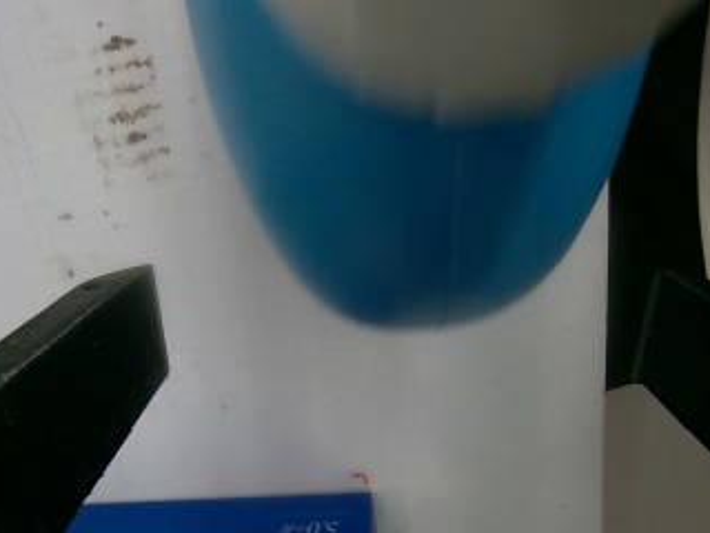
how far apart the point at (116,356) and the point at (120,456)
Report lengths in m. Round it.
approx. 0.26 m
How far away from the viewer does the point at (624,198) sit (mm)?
approx. 337 mm
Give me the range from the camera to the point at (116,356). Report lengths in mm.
approx. 79 mm
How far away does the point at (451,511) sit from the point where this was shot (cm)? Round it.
approx. 30 cm
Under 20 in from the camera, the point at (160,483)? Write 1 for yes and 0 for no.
1
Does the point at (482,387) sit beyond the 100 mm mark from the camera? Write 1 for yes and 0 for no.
1
